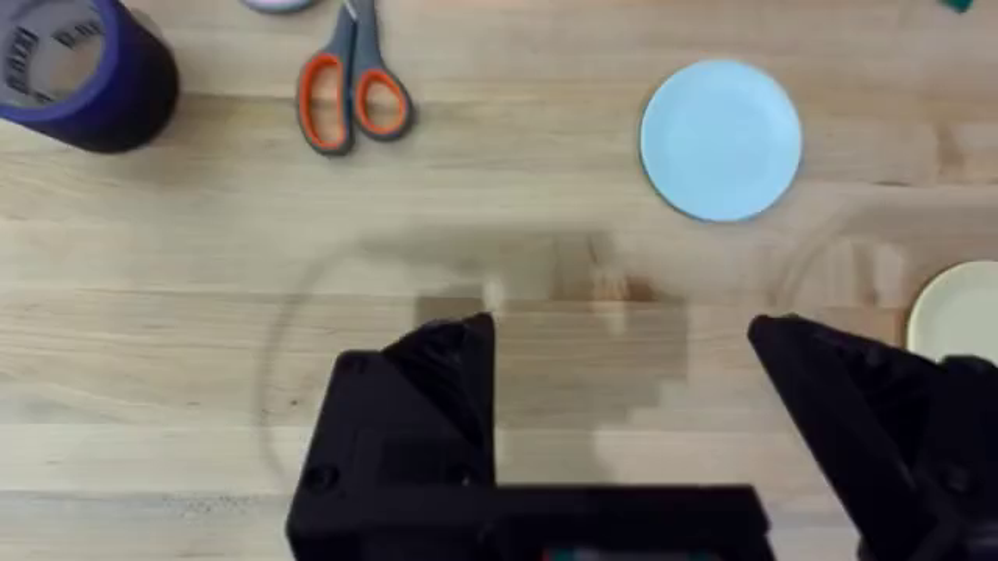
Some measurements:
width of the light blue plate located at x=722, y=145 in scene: 11 centimeters.
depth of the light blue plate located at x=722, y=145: 41 centimeters.
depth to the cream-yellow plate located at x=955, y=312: 41 centimeters.
